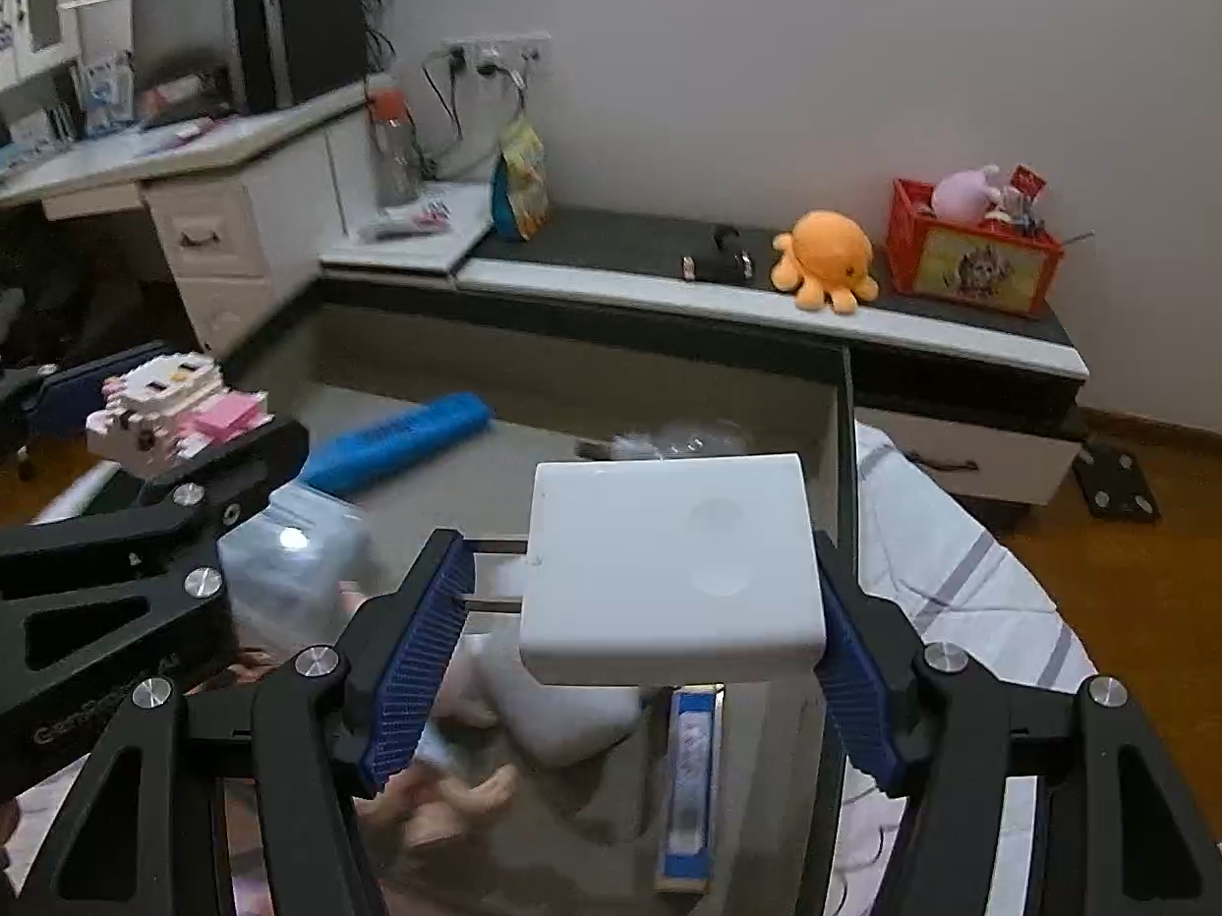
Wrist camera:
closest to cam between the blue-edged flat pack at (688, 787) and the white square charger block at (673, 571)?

white square charger block

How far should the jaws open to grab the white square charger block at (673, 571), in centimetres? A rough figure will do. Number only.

5

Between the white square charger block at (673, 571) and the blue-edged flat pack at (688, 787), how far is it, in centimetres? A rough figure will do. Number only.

9

